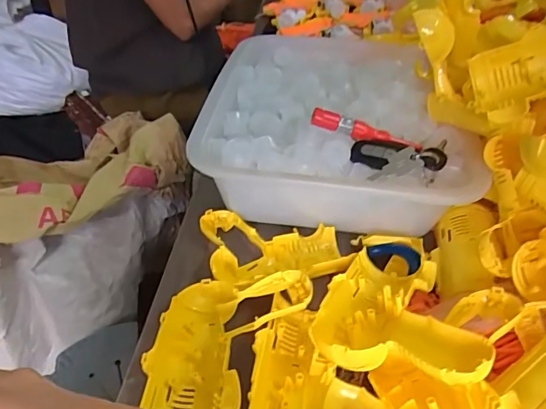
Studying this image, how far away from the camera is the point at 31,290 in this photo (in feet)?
2.409

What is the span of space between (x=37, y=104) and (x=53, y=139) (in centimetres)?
12.6

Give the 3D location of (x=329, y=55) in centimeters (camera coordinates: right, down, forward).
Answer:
(8.5, -22.2, 68.2)

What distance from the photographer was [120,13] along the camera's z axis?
89.6cm

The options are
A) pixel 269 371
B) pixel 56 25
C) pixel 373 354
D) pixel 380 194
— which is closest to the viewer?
pixel 373 354

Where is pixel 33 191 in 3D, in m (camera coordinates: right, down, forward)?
(-0.337, -0.018, 0.647)

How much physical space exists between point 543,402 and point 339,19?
861mm

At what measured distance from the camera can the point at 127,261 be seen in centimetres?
75.8

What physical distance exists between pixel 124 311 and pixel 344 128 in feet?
1.672

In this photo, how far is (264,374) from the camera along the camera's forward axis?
1.139 ft

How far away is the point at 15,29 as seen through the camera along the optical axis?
1495 millimetres

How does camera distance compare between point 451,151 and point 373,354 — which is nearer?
point 373,354

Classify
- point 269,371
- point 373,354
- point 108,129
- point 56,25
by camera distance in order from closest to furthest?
point 373,354, point 269,371, point 108,129, point 56,25

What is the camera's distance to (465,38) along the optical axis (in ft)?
1.687

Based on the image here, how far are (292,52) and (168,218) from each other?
35.6cm

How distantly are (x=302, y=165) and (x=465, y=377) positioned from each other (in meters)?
0.232

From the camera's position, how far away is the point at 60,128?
4.991 ft

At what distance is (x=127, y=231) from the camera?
2.495ft

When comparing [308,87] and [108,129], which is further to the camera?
[108,129]

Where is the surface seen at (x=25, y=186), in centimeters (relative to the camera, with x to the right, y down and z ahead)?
(-34.8, -2.5, 64.5)

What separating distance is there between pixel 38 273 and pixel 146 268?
164 mm

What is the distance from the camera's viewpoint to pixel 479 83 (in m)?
0.428

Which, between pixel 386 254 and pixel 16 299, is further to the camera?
pixel 16 299
